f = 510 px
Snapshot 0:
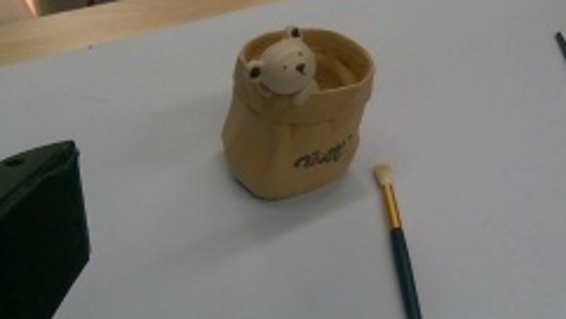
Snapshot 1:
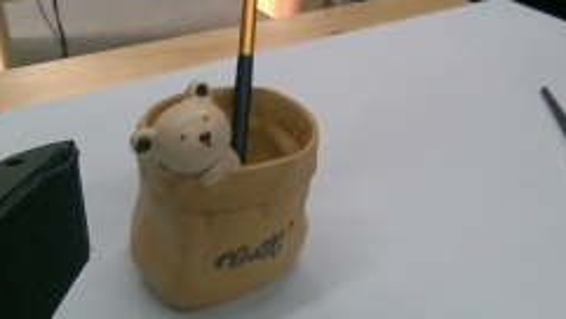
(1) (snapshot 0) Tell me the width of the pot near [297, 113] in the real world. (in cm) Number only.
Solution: 7.5
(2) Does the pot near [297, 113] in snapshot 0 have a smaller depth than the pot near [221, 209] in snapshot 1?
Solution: No
